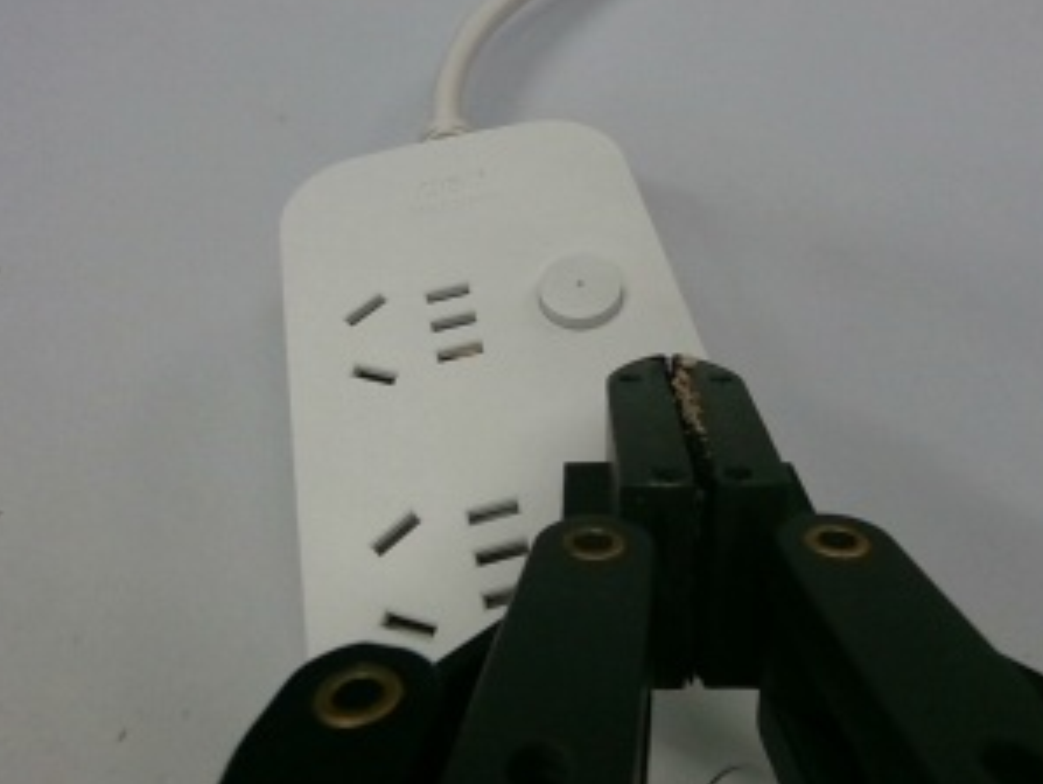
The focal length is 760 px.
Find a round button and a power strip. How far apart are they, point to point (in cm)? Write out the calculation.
Round button: pixel (582, 288), depth ≈ 12.7 cm
Power strip: pixel (484, 288), depth ≈ 13.0 cm
Offset in the image plane ≈ 1.7 cm
Depth offset = 13.0 - 12.7 = 0.3 cm
Straight-line distance = sqrt(offset in the image plane^2 + depth offset^2) = sqrt(1.7^2 + 0.3^2) = 1.7 cm
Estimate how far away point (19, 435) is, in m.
0.15
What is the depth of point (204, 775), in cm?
12.0
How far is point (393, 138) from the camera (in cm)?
19.7
